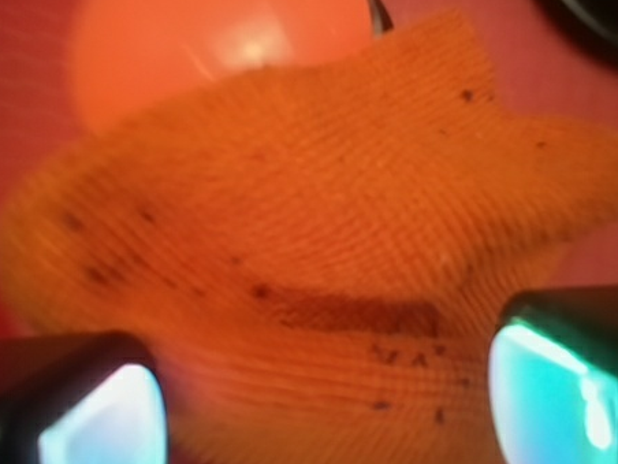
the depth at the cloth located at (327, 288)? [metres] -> That's 0.08 m.
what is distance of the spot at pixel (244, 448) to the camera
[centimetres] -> Estimated at 8 cm.
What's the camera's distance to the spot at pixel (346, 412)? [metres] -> Roughly 0.07 m.
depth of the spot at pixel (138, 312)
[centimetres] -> It's about 7 cm away.
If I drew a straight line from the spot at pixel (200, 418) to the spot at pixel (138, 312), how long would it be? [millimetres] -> Looks like 20 mm.
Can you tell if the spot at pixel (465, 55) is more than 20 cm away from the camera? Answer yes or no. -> no
